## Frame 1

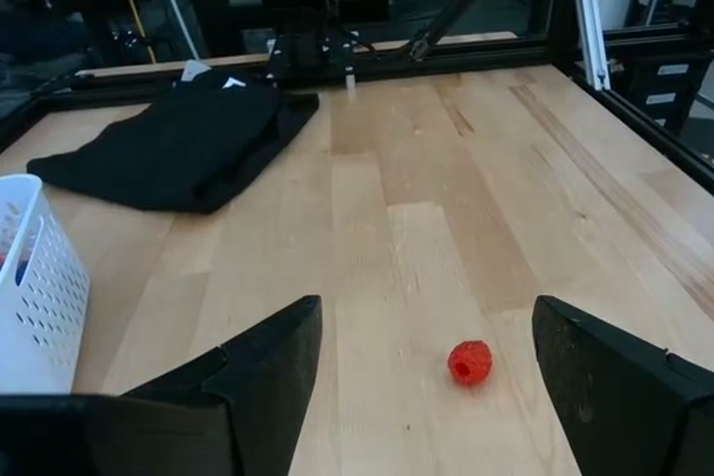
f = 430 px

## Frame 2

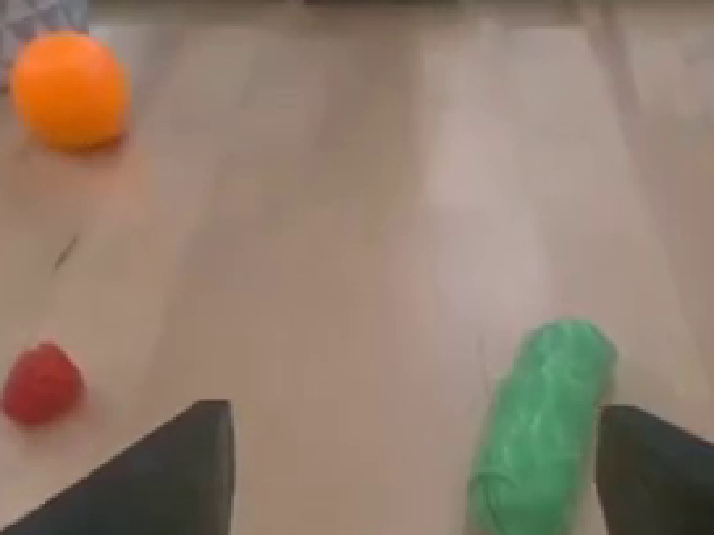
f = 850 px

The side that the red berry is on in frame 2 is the left.
